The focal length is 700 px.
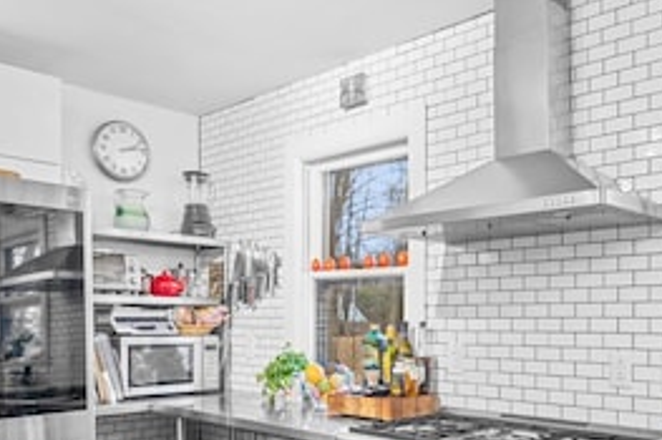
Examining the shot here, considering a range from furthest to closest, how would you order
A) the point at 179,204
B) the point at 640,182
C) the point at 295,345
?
the point at 179,204
the point at 295,345
the point at 640,182

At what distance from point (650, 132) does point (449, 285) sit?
40.4 inches

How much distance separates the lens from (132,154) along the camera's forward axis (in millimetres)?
4310

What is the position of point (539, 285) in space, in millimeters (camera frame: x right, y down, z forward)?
(838, 269, 2737)

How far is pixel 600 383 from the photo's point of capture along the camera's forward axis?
8.17 feet

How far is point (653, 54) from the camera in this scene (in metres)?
2.54

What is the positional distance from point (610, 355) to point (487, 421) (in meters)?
0.55

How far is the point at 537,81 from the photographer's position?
104 inches

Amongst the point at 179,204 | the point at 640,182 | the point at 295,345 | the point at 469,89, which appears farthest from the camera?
the point at 179,204

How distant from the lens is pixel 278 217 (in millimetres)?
4005

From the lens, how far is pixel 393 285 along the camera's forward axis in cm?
343

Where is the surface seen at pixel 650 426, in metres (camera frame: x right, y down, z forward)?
(1.13, 0.73, 2.33)

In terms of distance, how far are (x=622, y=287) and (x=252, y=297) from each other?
7.16ft

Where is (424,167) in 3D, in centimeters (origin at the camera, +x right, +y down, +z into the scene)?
(44, -22, 326)

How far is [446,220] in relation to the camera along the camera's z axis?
2472mm

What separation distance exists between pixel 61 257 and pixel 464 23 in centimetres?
201

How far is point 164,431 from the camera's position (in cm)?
421

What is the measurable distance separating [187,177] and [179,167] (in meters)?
0.24

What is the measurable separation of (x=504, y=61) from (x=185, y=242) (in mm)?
2197

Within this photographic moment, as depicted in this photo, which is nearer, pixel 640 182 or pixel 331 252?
pixel 640 182

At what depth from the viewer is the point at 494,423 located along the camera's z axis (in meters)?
2.64

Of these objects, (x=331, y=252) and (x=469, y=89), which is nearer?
(x=469, y=89)

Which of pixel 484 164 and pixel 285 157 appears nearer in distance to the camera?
pixel 484 164
